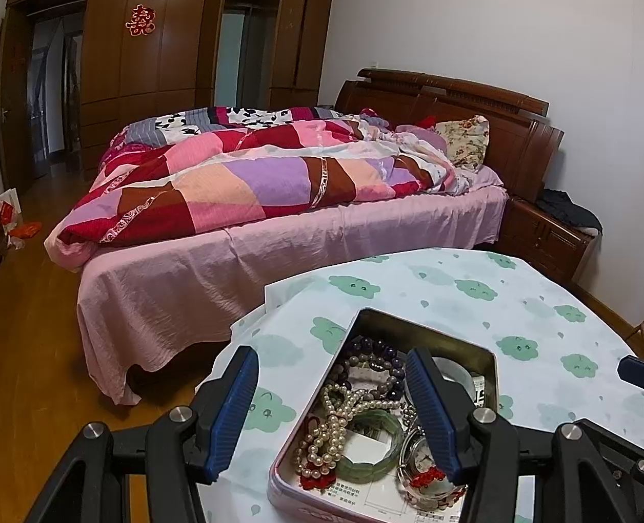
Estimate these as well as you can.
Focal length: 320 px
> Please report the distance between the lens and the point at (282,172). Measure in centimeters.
92.5 cm.
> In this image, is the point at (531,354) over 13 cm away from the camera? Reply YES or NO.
YES.
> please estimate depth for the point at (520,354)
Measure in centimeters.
32.6 cm.
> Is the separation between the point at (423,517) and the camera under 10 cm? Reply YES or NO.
NO.
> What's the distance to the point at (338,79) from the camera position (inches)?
119.2 in.
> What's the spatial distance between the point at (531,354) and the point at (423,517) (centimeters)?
26.1 cm.
